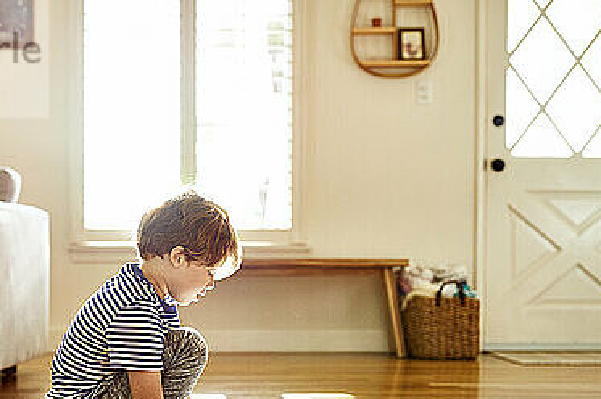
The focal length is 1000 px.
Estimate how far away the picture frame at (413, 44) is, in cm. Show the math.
Endpoints: (412, 27), (412, 60)
True size ≈ 16.4 cm
Size in pixels = 60 - 27 = 33 px
Depth = focal length · true size / size in pixels = 1000 · 16.4 / 33 = 497.0 cm
